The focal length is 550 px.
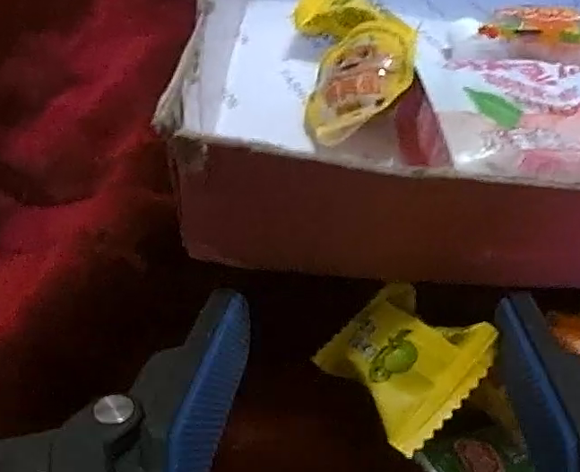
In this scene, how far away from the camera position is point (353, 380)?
13.6 cm

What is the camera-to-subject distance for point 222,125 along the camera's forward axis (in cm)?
16.7

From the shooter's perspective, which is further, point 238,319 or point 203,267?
point 203,267

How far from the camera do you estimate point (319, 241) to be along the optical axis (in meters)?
0.13

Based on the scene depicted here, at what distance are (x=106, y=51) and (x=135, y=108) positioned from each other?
0.127ft

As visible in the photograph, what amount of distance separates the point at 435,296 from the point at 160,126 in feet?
0.28

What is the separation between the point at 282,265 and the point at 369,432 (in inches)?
1.85

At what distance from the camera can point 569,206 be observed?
106 mm

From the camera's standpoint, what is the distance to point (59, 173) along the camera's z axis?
16.6 centimetres

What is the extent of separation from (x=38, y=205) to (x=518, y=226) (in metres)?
0.14

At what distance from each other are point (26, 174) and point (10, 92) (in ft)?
0.12

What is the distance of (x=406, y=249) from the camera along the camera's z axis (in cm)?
12.6

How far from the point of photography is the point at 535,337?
0.09 meters

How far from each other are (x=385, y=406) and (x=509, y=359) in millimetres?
32

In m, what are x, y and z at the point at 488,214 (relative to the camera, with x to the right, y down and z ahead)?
(0.042, -0.004, 0.111)

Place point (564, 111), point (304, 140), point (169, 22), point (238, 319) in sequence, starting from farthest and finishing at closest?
point (169, 22) → point (304, 140) → point (564, 111) → point (238, 319)

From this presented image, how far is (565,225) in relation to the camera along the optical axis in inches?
4.41

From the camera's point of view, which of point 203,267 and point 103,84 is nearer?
point 203,267

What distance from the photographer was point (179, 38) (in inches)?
7.24

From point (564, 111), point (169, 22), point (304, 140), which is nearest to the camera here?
point (564, 111)

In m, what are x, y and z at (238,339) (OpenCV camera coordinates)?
(-0.011, 0.022, 0.113)

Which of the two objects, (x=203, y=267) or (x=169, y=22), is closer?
(x=203, y=267)

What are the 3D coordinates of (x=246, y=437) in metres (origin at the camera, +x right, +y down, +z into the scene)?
(-0.011, 0.048, 0.126)
